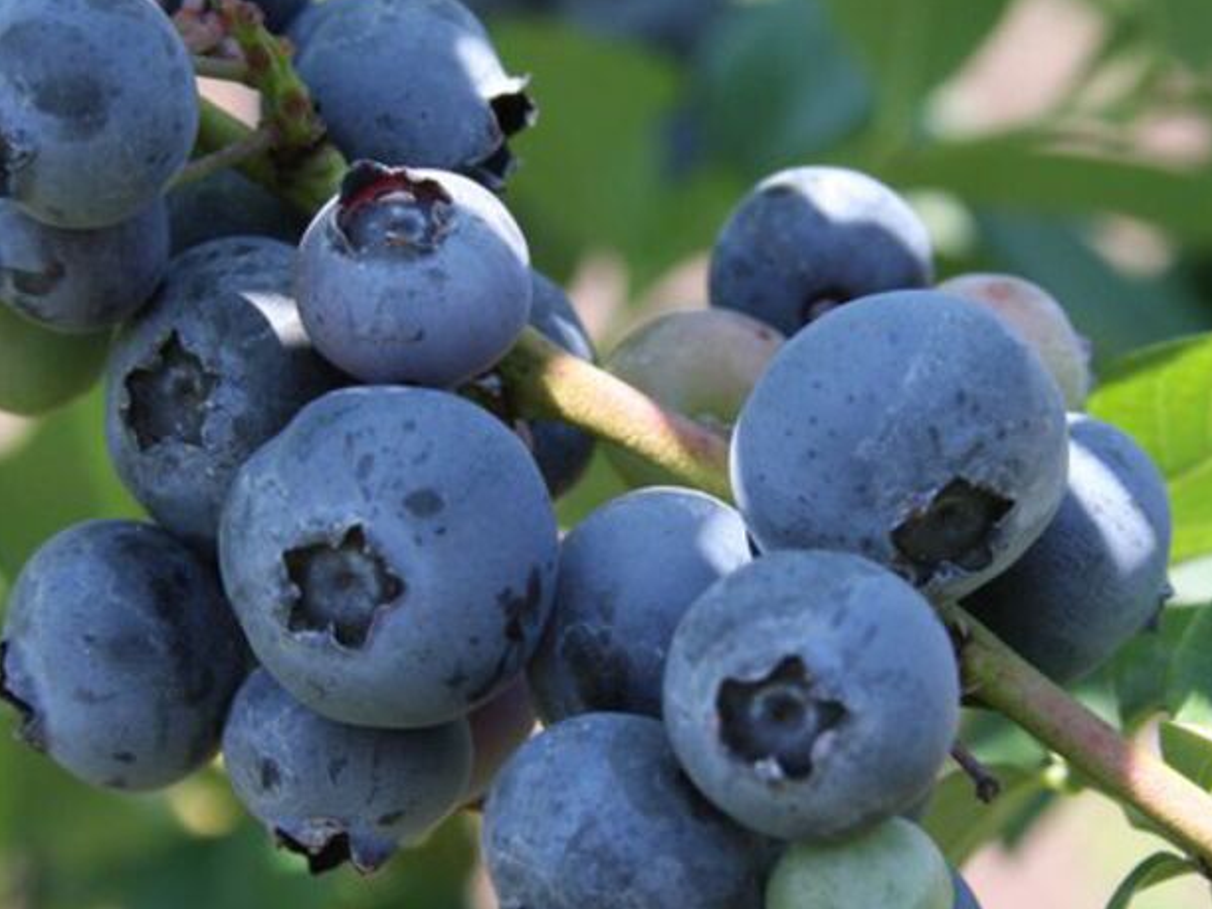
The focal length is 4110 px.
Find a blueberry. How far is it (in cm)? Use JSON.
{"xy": [391, 557], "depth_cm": 18.5}
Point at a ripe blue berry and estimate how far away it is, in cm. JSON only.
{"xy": [902, 440], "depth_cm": 18.3}
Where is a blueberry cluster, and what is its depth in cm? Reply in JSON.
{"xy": [387, 422], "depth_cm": 18.6}
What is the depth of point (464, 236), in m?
0.191
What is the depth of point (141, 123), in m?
0.190
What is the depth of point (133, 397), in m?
0.199
